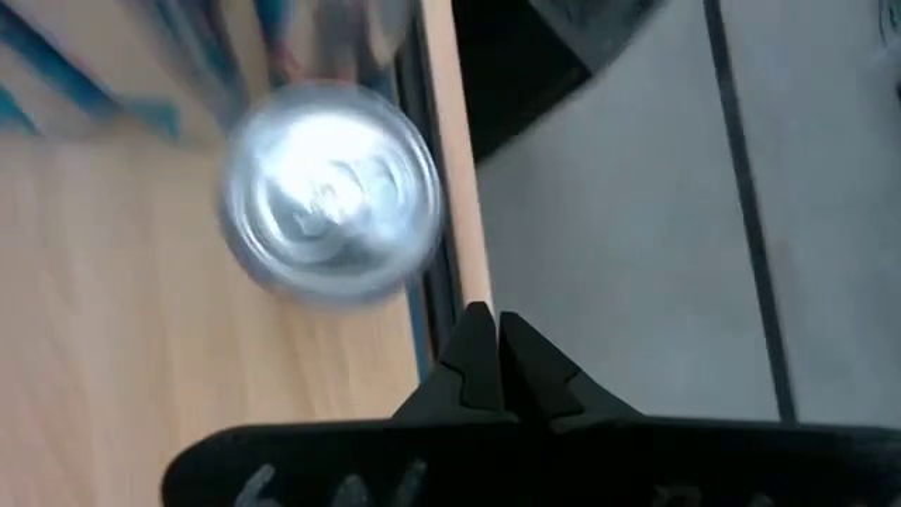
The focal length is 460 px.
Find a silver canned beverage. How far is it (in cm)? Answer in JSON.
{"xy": [332, 203], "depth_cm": 11.7}
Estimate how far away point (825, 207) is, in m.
1.469
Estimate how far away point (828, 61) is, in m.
1.569
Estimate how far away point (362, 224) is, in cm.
11.9
